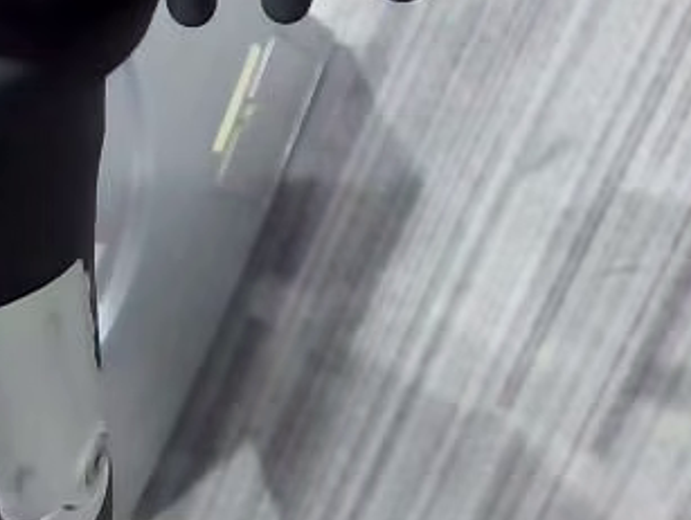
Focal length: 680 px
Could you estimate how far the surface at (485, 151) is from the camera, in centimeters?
Around 62.3 cm
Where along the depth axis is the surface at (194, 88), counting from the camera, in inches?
Around 18.9 in
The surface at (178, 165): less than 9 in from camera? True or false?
False
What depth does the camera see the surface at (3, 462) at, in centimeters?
Around 7.0 cm
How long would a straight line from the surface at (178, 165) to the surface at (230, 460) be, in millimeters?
Around 342 mm
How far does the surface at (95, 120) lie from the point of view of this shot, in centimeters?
Around 6.4 cm
